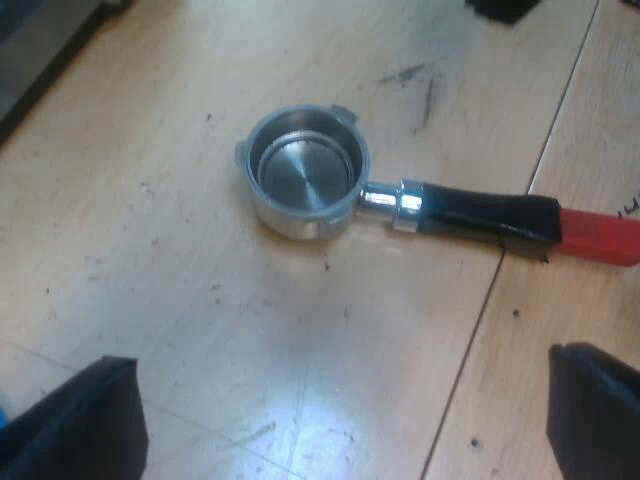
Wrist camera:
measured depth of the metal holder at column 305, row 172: 0.306 m
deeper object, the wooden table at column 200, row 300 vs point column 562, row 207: point column 562, row 207
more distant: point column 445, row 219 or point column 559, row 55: point column 559, row 55
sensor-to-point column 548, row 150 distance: 0.358 m
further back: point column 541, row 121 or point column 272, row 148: point column 541, row 121
